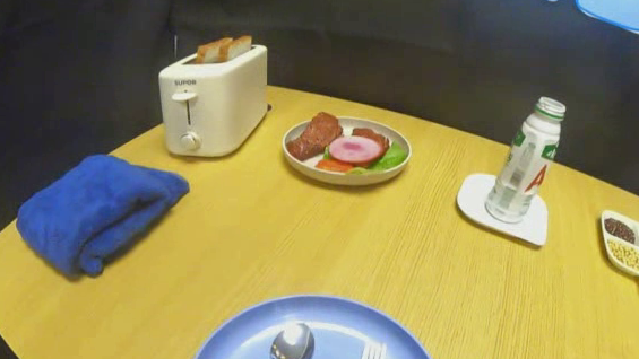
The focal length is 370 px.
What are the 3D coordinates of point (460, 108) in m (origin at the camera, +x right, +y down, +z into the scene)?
(0.283, -0.179, 0.724)

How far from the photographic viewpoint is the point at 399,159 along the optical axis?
0.575 metres

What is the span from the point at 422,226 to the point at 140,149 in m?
0.539

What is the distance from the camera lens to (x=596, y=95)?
546 mm

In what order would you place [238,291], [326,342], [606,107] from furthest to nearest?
[606,107], [238,291], [326,342]

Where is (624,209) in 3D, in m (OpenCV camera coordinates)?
(0.567, 0.033, 0.527)

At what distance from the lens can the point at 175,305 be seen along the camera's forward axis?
34.4cm

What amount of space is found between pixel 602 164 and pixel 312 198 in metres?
0.589

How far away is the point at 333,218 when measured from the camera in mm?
470

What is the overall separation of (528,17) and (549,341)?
0.624 m

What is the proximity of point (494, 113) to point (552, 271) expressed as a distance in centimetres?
42.5

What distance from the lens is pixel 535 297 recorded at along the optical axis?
345 mm

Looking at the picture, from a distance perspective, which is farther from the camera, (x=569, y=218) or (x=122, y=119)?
(x=122, y=119)

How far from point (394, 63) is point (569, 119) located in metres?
0.379

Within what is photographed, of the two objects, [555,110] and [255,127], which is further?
[255,127]

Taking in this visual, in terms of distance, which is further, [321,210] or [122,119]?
[122,119]

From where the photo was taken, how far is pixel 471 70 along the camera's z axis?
2.190 ft

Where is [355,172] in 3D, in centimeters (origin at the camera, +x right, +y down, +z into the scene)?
(4.9, -1.2, 51.4)

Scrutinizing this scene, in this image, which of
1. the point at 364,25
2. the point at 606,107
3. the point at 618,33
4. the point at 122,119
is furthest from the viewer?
the point at 122,119

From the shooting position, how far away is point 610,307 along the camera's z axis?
323mm

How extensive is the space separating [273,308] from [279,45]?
2.462ft

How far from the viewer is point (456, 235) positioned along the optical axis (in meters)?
0.444

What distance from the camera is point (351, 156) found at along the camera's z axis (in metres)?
0.562
